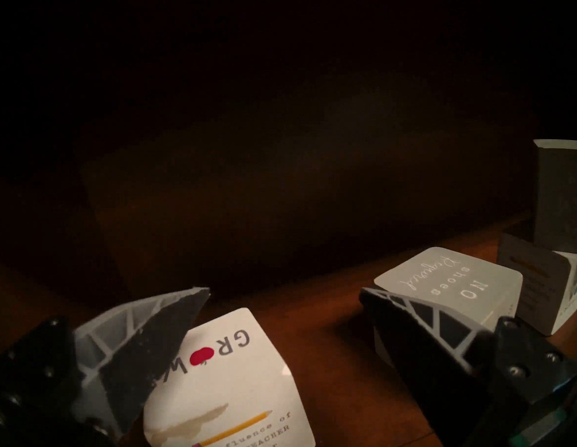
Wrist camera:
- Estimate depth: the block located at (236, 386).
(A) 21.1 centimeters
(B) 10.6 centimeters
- (B)
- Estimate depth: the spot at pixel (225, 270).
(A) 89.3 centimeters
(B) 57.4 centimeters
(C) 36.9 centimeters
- (C)
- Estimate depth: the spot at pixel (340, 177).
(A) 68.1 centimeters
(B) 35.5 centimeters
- (B)
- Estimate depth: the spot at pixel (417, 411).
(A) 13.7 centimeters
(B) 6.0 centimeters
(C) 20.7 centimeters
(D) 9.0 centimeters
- (A)
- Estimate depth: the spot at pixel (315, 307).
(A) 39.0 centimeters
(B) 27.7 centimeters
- (B)
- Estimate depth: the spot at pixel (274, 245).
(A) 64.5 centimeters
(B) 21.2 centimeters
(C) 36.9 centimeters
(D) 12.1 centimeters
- (C)
